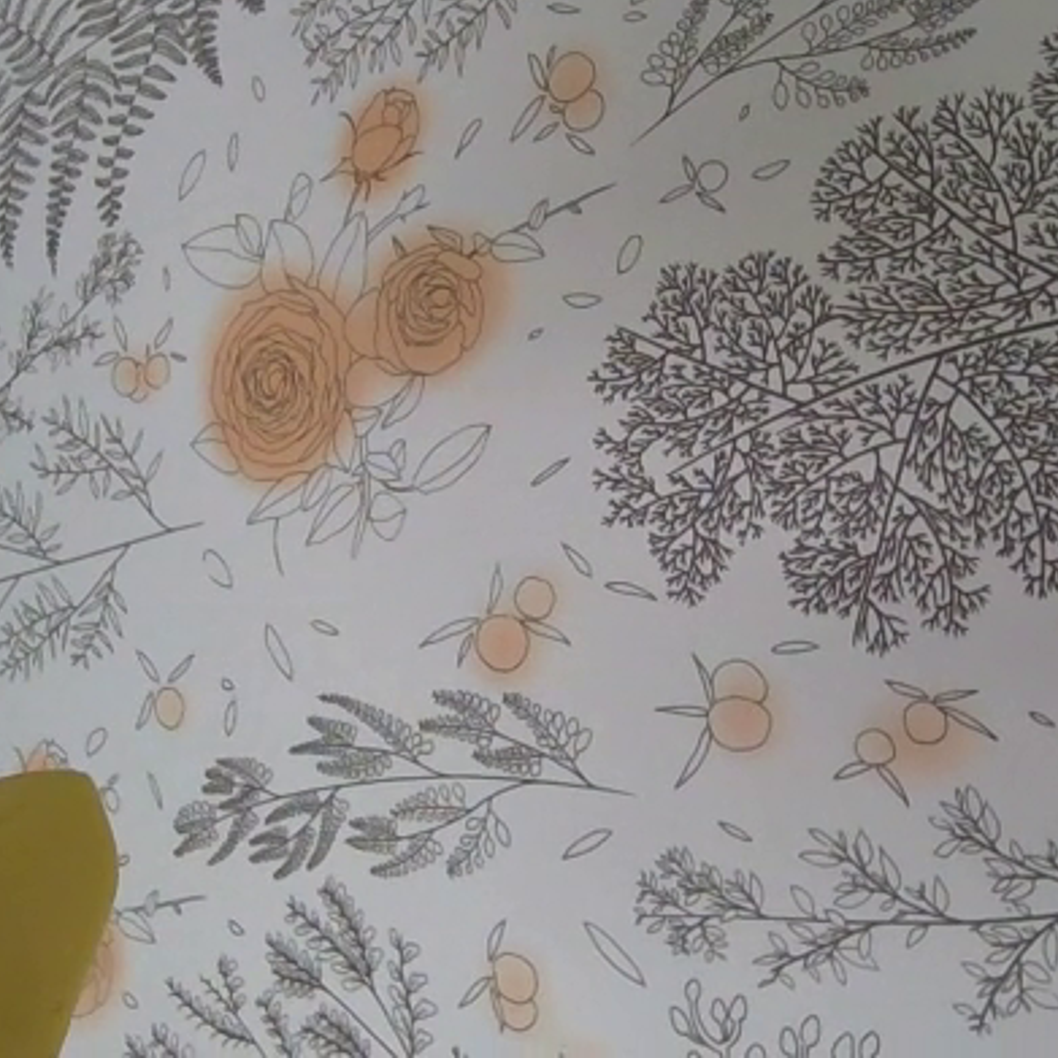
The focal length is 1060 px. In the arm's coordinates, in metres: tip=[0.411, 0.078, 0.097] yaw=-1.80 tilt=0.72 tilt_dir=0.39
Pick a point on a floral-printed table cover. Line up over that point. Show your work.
Floral-printed table cover: pixel (602, 347)
Going straight down, the gripper lands at: (868, 690)
Error right in the image ~ -0.046 m
Error up in the image ~ 0.060 m
Image right, in the arm's axes = (cos(yaw), sin(yaw)) = (cos(-1.80), sin(-1.80)) = (-0.227, -0.974)
Image up, in the arm's axes = (-sin(yaw), cos(yaw)) = (0.974, -0.227)
Move = error right * image right + error up * image up = -0.046 * (-0.227, -0.974) + 0.060 * (0.974, -0.227) = (0.069, 0.031) m
New position = tip + move = (0.411, 0.078) + (0.069, 0.031) = (0.480, 0.109) m
Distance to move = sqrt(0.069**2 + 0.031**2) = 0.076 m
Lined up before the move (within 0.02 m)? 0.076 >= 0.02, so no
